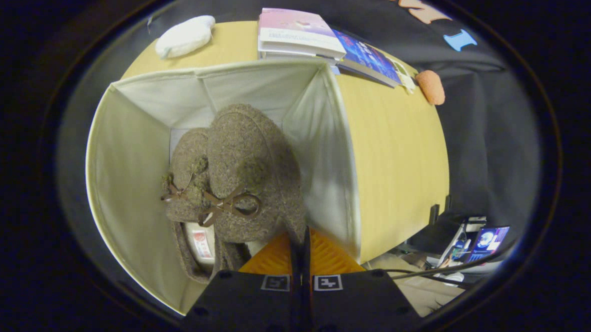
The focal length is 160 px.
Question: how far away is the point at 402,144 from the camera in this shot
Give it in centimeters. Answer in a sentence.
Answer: The point at 402,144 has a depth from the camera of 37.0 centimeters.

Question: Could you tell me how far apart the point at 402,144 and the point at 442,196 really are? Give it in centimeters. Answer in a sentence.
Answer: Measured in 3D, the distance from the point at 402,144 to the point at 442,196 is 37.8 centimeters.

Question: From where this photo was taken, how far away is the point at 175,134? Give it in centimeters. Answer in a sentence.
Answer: In camera coordinates, the point at 175,134 has a depth of 19.5 centimeters.

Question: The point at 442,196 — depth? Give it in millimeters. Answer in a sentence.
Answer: The z-distance from the camera to the point at 442,196 is 451 millimeters.

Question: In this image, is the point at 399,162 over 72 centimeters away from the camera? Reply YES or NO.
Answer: NO

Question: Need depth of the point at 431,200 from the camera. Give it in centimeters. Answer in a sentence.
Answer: The point at 431,200 lies at roughly 41.1 centimeters from the camera.

